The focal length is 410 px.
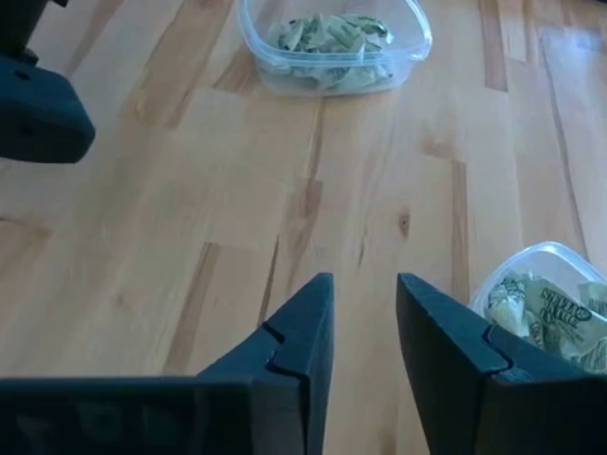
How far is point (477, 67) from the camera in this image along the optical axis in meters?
0.375

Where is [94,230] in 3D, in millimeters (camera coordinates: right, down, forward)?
(-125, 2, 256)

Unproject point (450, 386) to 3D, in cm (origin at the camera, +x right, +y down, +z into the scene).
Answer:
(2.7, 2.9, 7.3)

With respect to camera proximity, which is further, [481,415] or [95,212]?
[95,212]

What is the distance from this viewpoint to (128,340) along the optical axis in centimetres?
22.8

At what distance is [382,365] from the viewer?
0.235m

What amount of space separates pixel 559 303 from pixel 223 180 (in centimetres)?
21.7

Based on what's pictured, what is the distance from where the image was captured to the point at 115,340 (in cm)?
22.7

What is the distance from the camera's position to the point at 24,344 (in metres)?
0.222

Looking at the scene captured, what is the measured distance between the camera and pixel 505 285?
21.2 centimetres

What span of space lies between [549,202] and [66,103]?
1.063 ft

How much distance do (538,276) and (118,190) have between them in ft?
0.859

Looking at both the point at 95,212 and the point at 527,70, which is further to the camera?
the point at 527,70

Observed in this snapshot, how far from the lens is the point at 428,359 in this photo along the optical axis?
84 millimetres

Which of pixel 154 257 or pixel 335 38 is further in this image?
pixel 335 38

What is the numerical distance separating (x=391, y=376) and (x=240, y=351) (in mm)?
189

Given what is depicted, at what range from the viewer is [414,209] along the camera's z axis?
0.290 metres

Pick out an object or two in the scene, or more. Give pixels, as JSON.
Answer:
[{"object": "rectangular clear bin", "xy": [331, 37]}, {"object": "round clear bin", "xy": [560, 310]}]
